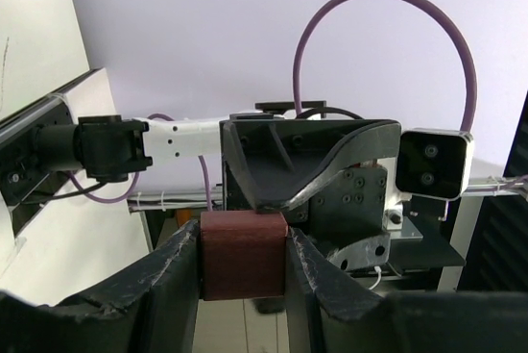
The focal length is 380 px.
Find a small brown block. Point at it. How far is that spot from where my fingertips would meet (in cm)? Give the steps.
Where the fingertips would meet: pixel (242, 231), depth ≈ 14.9 cm
Small brown block: pixel (242, 242), depth ≈ 12.5 cm
Ahead = object depth − fingertip depth = 12.5 − 14.9 = -2.4 cm
Right of the fingertips ≈ 0.1 cm
Down from the fingertips ≈ 0.1 cm
Straight-line distance = √(ahead² + right² + down²) = √((-2.4)² + 0.1² + 0.1²) = 2.4 cm
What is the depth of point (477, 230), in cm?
328.3
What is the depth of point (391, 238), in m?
0.830
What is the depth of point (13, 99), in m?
0.477
